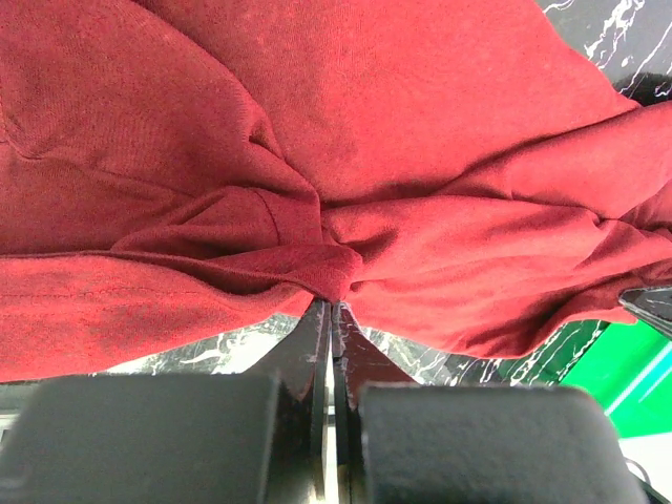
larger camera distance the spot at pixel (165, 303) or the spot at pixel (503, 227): the spot at pixel (503, 227)
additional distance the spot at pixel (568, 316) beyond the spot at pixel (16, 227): 203 millimetres
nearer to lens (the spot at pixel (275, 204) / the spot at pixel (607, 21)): the spot at pixel (275, 204)
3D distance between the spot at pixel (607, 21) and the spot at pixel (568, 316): 235 millimetres
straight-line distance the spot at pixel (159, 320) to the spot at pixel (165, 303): 7 millimetres
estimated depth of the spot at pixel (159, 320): 164 millimetres
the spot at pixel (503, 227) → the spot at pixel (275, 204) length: 146 millimetres
